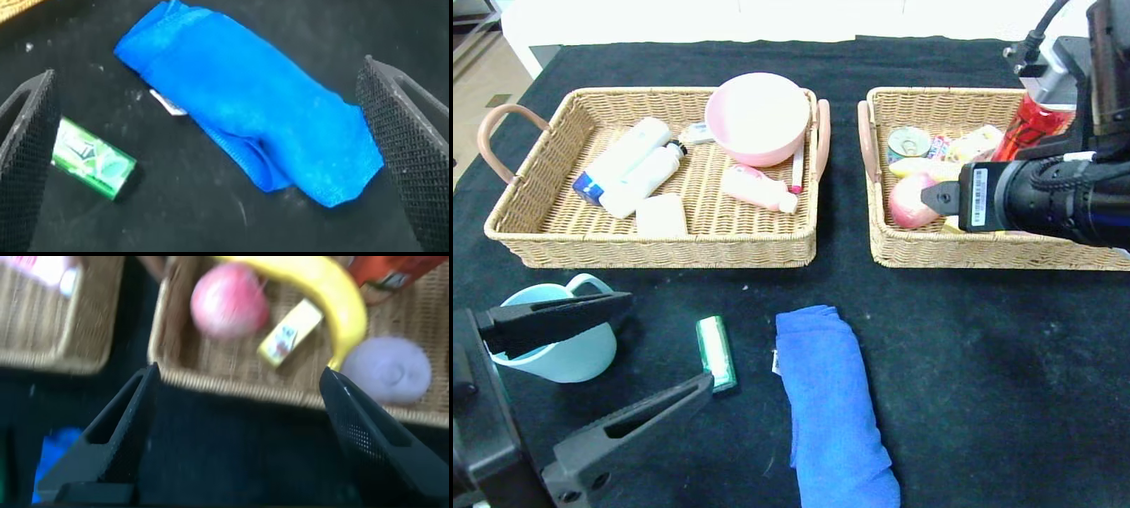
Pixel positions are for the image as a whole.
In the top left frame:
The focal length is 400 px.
[INFO] range to the blue towel at (259,112): 27.4 cm
[INFO] extra depth of the spot at (342,87) over the spot at (297,119): 9.2 cm
[INFO] the green gum pack at (91,159) distance to camera: 26.0 cm
